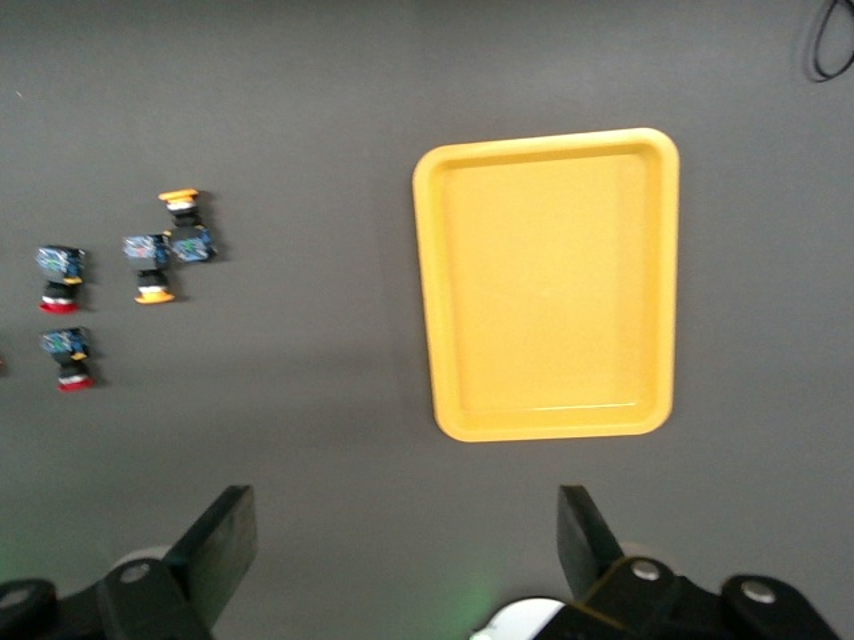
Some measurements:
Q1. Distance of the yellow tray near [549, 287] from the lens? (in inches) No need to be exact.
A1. 23

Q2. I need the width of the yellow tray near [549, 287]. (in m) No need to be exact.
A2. 0.27

